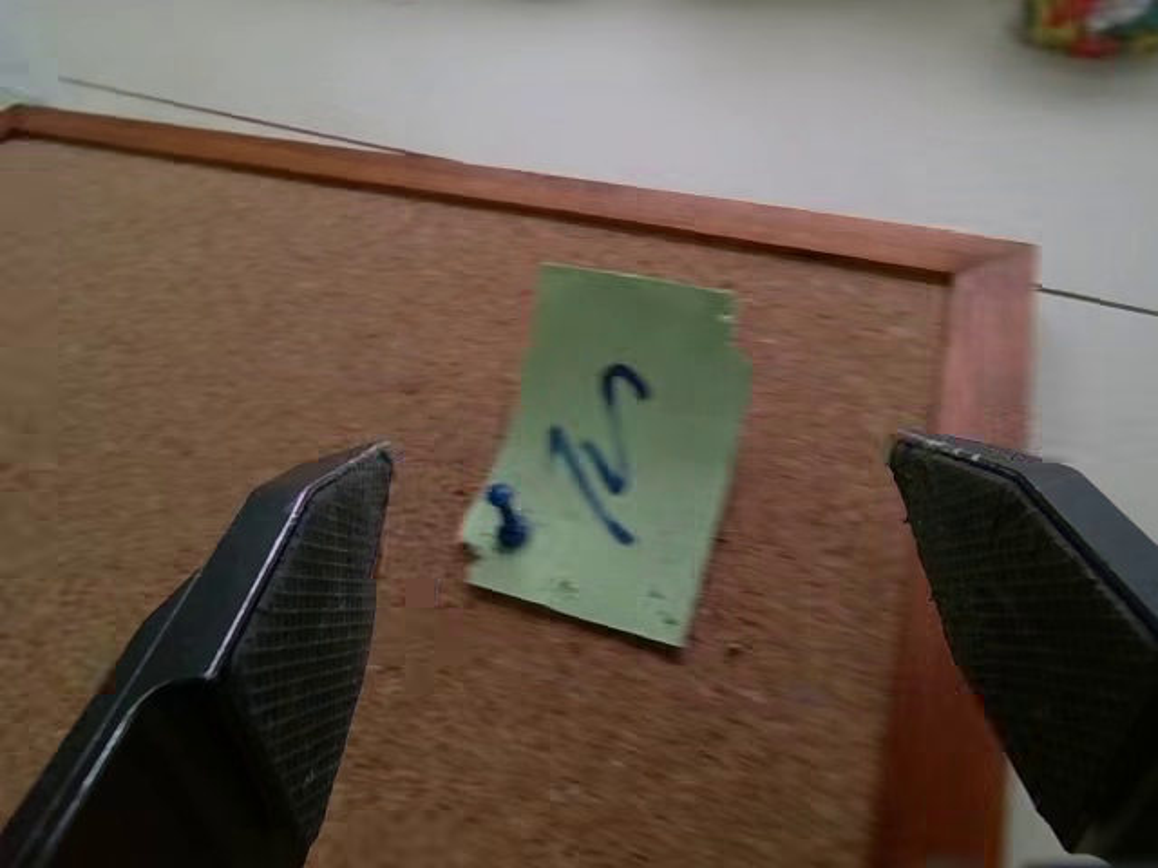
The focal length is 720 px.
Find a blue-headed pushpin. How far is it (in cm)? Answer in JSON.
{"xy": [512, 534], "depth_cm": 14.3}
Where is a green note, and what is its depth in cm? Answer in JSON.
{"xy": [617, 456], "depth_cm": 15.4}
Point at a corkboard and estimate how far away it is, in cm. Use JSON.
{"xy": [214, 326], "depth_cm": 19.9}
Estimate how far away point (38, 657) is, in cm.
13.9
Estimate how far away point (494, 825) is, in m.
0.112
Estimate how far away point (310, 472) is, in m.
0.083
